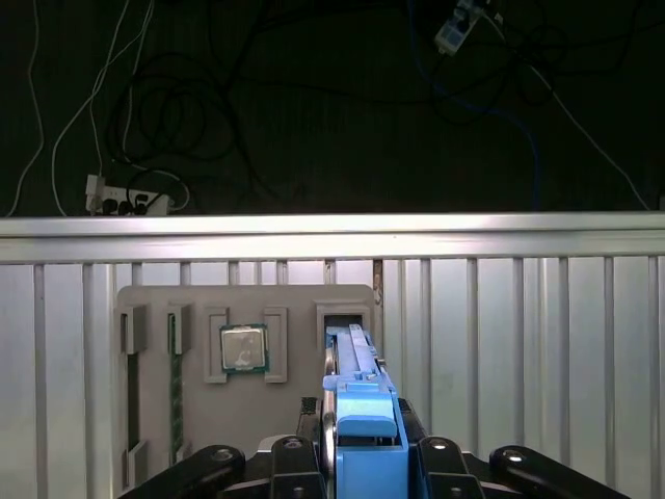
Q: If the disk at (361,399) and the chip at (244,348) were packed into a tray keeping their left-to-right order from the photo, which end would the disk at (361,399) go in, left or right?
A: Right.
Q: In this photo, which edge of the chip at (244,348) faces toward the disk at (361,399): left or right?
A: Right.
Q: Would the disk at (361,399) take up less of the picture if it were relocated to the chip at (244,348)'s position?
A: Yes.
